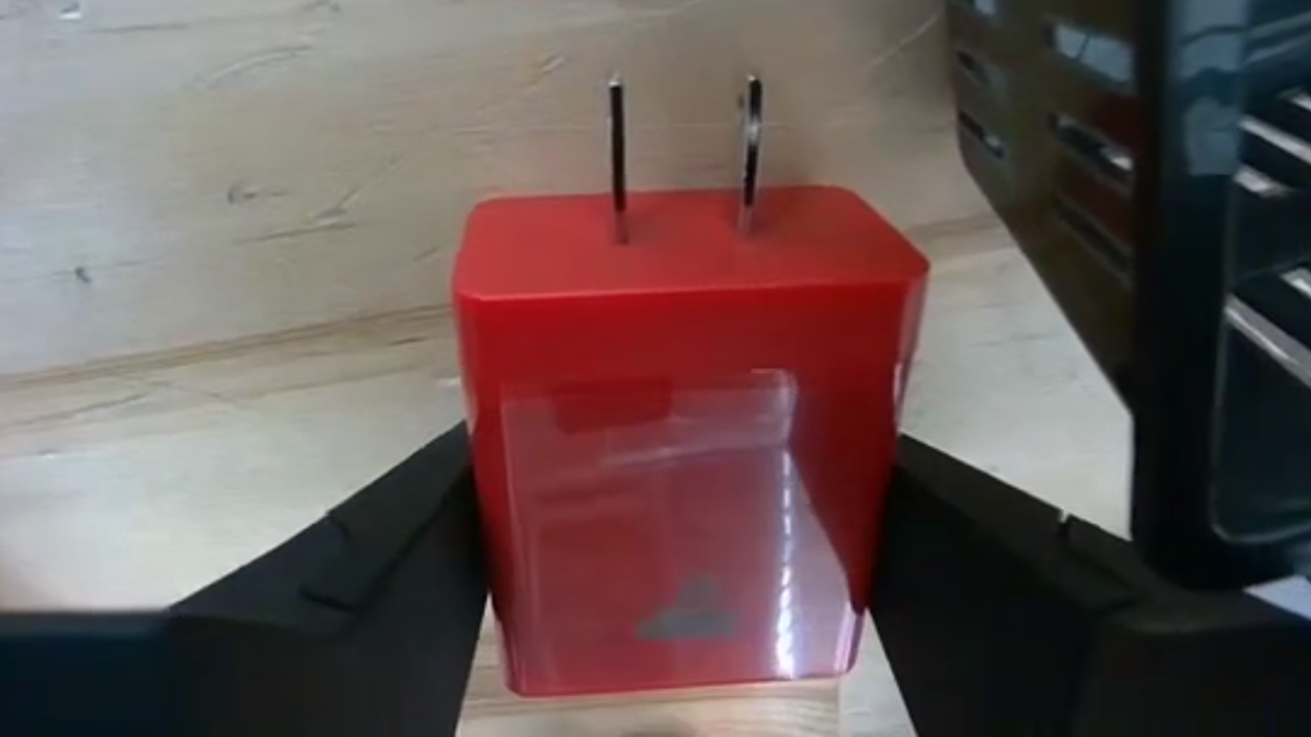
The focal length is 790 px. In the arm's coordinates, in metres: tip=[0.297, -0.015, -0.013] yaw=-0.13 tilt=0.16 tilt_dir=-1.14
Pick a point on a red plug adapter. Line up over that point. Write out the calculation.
Red plug adapter: pixel (682, 435)
Going straight down, the gripper lands at: (675, 444)
Error right in the image ≈ -0.005 m
Error up in the image ≈ 0.020 m
Image right, in the arm's axes = (cos(yaw), sin(yaw)) = (cos(-0.13), sin(-0.13)) = (0.992, -0.130)
Image up, in the arm's axes = (-sin(yaw), cos(yaw)) = (0.130, 0.992)
Move = error right · image right + error up · image up = -0.005 · (0.992, -0.130) + 0.020 · (0.130, 0.992) = (-0.002, 0.020) m
New position = tip + move = (0.297, -0.015) + (-0.002, 0.020) = (0.295, 0.005) m
Length of the move = √((-0.002)² + 0.020²) = 0.02010 m
Lined up before moving (within 0.02 m)? 0.02010 ≥ 0.02, so no
